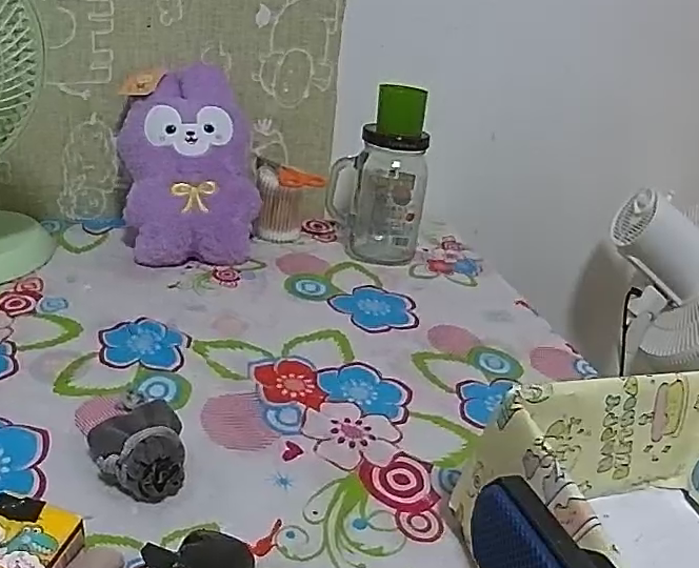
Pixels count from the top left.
the surface at x=694, y=423 camera distance (inches): 15.0
point-to-point distance the surface at x=683, y=122–the surface at x=135, y=108 (inches): 33.3
the surface at x=204, y=47 distance from viewpoint (inches): 27.1
lens-to-surface at x=14, y=409 distance (inches): 15.5
